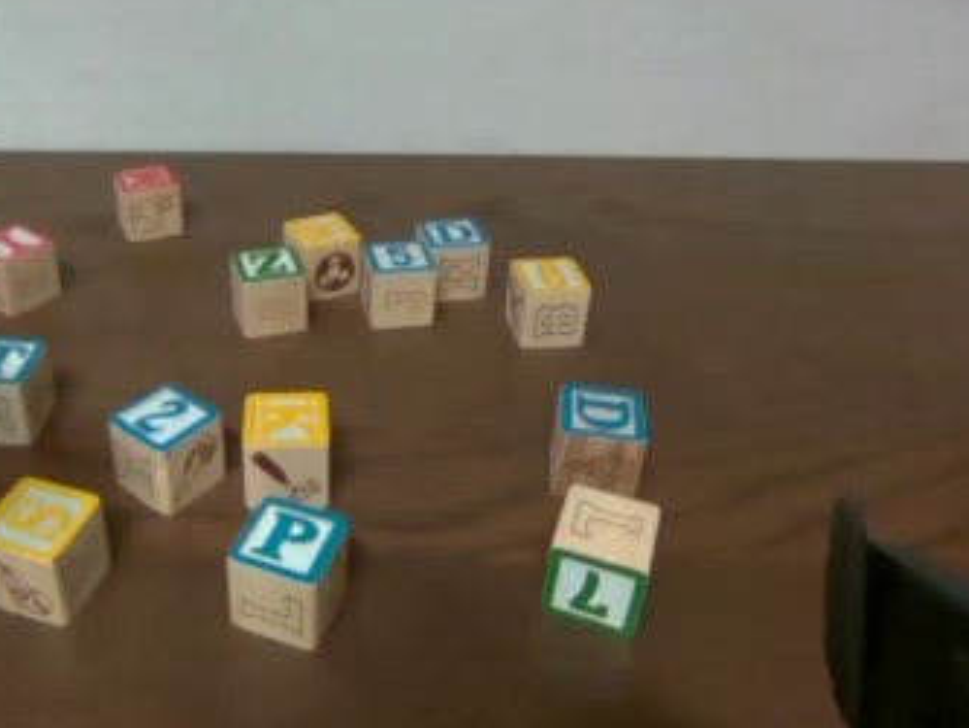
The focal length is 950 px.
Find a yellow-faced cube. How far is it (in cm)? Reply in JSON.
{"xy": [545, 298], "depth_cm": 42.7}
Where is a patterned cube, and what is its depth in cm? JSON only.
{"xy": [164, 429], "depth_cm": 33.4}
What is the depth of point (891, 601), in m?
0.087
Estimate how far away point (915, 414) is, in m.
0.405
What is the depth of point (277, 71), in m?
0.601
